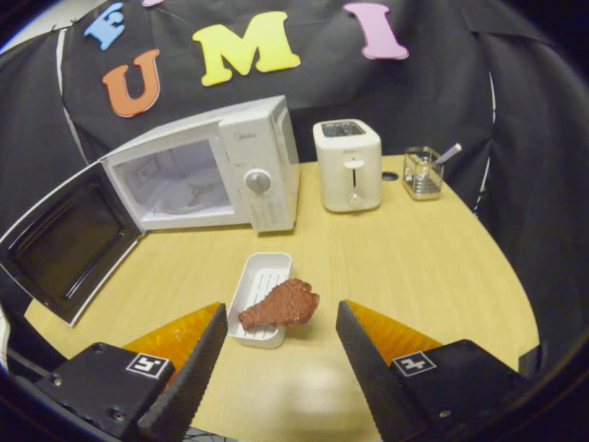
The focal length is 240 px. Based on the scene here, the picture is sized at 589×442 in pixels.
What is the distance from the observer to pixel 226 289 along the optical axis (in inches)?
13.86

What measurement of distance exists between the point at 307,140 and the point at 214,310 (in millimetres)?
755

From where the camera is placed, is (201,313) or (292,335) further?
(292,335)

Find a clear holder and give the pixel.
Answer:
(424, 173)

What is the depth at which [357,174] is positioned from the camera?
1.372 ft

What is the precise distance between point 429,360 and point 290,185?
0.391 m

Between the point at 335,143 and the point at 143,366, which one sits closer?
the point at 143,366

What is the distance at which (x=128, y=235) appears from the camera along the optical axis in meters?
0.463

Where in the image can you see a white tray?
[259, 293]

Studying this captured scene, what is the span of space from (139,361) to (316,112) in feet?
2.681

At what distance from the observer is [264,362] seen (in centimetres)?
24.0

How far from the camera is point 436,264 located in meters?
0.328

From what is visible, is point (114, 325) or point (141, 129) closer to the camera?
point (114, 325)

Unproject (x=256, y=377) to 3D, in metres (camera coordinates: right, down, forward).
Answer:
(-0.040, 0.218, 0.221)

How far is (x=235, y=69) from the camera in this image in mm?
625

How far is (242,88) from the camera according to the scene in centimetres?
66.9

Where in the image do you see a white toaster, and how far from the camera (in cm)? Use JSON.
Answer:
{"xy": [348, 165], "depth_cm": 40.6}

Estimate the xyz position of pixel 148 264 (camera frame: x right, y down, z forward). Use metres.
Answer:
(-0.312, 0.109, 0.424)

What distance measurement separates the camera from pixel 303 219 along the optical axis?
49.0 centimetres

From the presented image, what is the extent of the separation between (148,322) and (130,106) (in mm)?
915
